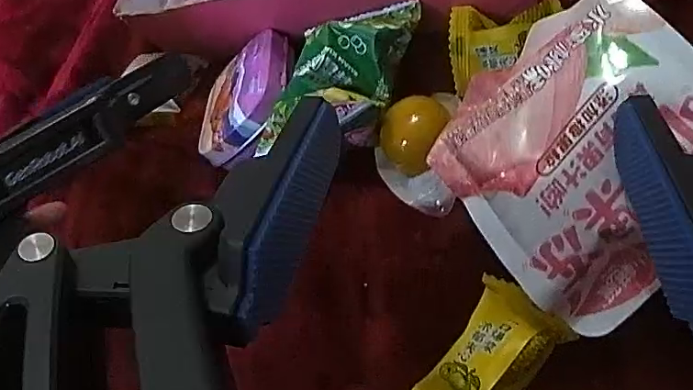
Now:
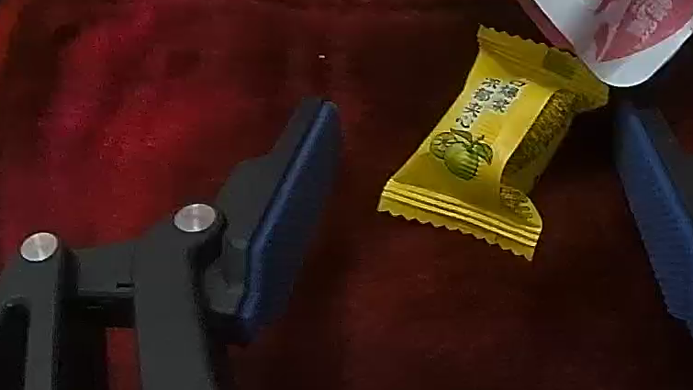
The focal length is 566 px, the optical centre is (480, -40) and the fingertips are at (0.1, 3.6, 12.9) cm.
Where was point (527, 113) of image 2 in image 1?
[510, 352]
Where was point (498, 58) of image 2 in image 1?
[499, 296]
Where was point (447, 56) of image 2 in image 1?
[460, 293]
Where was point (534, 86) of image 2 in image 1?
[520, 329]
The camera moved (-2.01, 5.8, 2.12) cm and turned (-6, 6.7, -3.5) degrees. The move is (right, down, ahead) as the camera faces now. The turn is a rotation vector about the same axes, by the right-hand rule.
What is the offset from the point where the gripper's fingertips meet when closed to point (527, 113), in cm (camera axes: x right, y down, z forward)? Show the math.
Same point in image 1: (510, 352)
Lens distortion: too large to triangulate
Estimated depth ~ 10.6 cm
Right of the camera = (x - centre x) * depth / focal length = (527 - 480) * 10.6 / 566 = 0.9 cm
Down from the camera = (y - centre y) * depth / focal length = (113 - (-40)) * 10.6 / 566 = 2.9 cm
Offset = (right, down, depth) - fingertips = (0.9, 2.9, 10.6) - (0.1, 3.6, 12.9) = (0.8, -0.7, -2.3) cm
Is that point where the fingertips would close? maybe
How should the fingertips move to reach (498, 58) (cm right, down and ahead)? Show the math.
Same point in image 1: (499, 296)
Lens distortion: too large to triangulate
Estimated depth ~ 12.2 cm
Right of the camera = (x - centre x) * depth / focal length = (498 - 480) * 12.2 / 566 = 0.4 cm
Down from the camera = (y - centre y) * depth / focal length = (58 - (-40)) * 12.2 / 566 = 2.1 cm
Offset = (right, down, depth) - fingertips = (0.4, 2.1, 12.2) - (0.1, 3.6, 12.9) = (0.3, -1.5, -0.7) cm
Is that point where the fingertips would close? maybe
